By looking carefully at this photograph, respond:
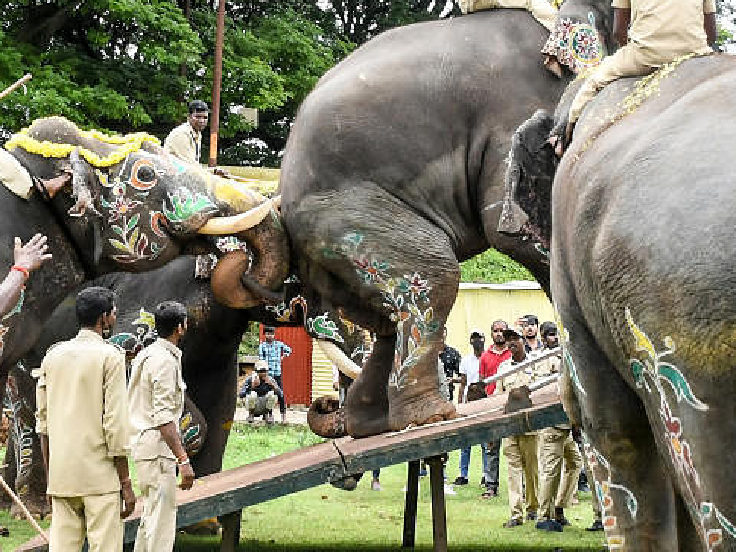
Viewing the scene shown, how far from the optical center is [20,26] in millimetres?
25313

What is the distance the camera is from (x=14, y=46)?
949 inches

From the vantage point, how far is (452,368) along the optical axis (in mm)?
19539

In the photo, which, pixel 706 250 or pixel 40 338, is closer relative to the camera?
pixel 706 250

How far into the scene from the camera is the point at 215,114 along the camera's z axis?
24.4m

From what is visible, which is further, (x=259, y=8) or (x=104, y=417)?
(x=259, y=8)

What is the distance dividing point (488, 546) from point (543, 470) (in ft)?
4.35

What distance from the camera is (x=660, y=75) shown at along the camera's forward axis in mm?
5693

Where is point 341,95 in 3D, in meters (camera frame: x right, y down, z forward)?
(-0.18, -1.22, 9.51)

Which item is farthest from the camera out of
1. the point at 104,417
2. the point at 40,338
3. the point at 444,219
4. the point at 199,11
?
the point at 199,11

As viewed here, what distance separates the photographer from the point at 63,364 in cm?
624

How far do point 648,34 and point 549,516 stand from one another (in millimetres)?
6748

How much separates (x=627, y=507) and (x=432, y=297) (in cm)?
364

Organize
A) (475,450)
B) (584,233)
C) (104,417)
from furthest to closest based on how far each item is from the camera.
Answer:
(475,450)
(104,417)
(584,233)

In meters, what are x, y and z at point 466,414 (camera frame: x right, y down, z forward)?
(0.67, 0.95, 9.51)

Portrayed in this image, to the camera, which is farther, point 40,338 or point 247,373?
point 247,373

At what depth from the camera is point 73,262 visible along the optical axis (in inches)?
401

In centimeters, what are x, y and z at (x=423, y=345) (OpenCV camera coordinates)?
(38, 47, 941)

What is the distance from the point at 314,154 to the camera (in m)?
9.64

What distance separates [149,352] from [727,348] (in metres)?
4.26

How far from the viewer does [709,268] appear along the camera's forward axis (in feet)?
14.1

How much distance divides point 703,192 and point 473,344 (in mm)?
12701

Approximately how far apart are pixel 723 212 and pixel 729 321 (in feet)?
1.16
